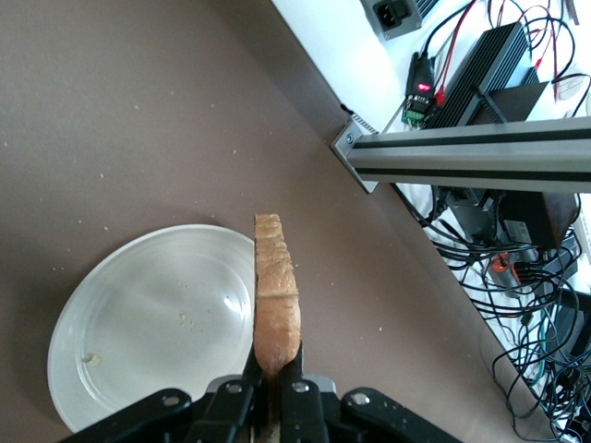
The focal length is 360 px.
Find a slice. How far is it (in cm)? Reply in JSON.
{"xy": [275, 305], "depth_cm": 13.8}
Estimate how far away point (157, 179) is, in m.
0.295
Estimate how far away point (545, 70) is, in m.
0.658
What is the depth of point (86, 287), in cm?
26.0
